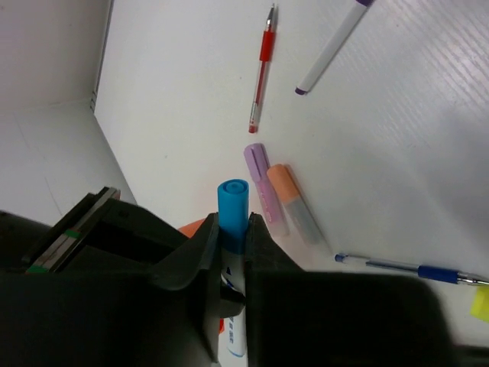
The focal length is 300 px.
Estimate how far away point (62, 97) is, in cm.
79.2
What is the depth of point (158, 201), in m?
0.626
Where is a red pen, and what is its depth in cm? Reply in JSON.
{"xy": [269, 34], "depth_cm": 30.6}
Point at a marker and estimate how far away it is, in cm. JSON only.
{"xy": [331, 43], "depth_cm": 26.7}
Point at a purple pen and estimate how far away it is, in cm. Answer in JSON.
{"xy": [255, 154], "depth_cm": 36.2}
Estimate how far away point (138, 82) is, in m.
0.547
